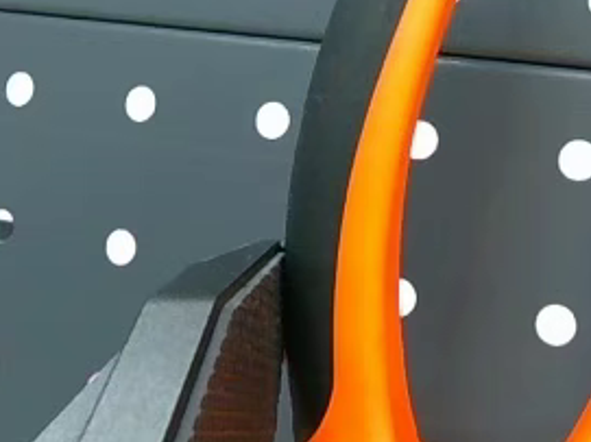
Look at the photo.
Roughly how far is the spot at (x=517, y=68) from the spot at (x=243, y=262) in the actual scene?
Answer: Around 5.6 cm
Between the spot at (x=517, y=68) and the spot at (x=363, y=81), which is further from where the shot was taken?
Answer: The spot at (x=517, y=68)
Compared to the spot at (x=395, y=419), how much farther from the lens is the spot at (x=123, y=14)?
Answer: Around 5.9 cm
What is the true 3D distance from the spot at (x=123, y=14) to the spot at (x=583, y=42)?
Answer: Around 7.6 cm
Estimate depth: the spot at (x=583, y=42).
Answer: Around 12.0 cm
